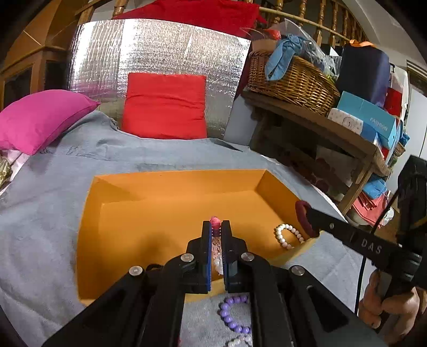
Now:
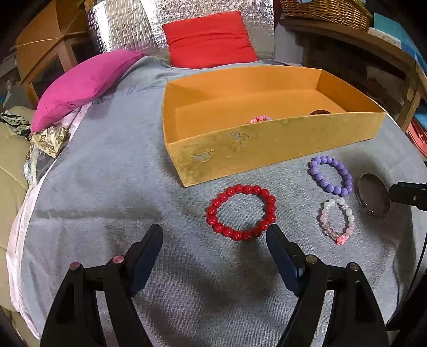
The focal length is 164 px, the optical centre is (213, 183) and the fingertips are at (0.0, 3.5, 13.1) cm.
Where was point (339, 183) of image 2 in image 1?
[247, 324]
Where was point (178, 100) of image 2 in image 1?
[106, 195]
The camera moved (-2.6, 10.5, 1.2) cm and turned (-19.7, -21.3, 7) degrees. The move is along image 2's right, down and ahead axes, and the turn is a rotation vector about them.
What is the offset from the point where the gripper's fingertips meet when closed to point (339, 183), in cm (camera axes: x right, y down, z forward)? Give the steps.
In image 1: (247, 324)
Lens distortion: too large to triangulate
Depth ~ 15.1 cm
Right of the camera ~ 14.8 cm
Down from the camera ~ 0.0 cm
From the fingertips = (right, down, depth) - fingertips = (14.8, 0.0, 15.1) - (0.0, 3.5, 13.1) = (14.8, -3.5, 2.0) cm
Would the fingertips close on that exact spot? no
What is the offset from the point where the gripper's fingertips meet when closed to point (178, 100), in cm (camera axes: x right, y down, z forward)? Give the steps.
In image 1: (106, 195)
Lens distortion: too large to triangulate
Depth ~ 28.1 cm
Right of the camera ~ -6.7 cm
Down from the camera ~ -15.9 cm
From the fingertips = (right, down, depth) - fingertips = (-6.7, -15.9, 28.1) - (0.0, 3.5, 13.1) = (-6.7, -19.4, 15.0) cm
Would the fingertips close on that exact spot? no
